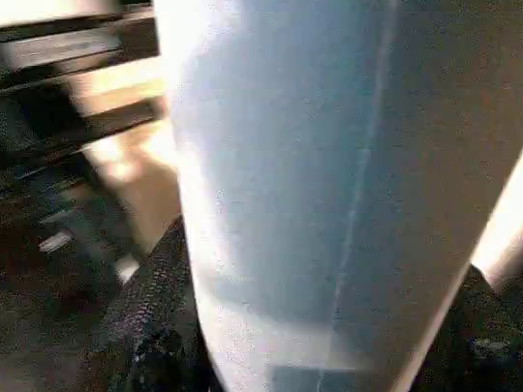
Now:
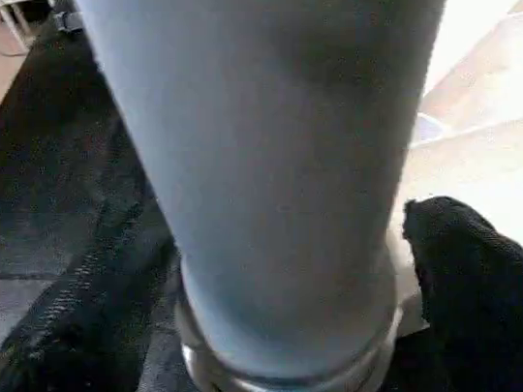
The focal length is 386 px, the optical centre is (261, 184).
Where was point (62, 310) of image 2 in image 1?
on the gripper
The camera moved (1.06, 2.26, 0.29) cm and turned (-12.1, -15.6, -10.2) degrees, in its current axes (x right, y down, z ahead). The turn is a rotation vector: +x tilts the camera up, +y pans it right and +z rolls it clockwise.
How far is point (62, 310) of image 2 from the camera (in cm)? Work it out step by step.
Same point in image 1: it moves with the camera, so can't triangulate
Depth ≈ 6.2 cm
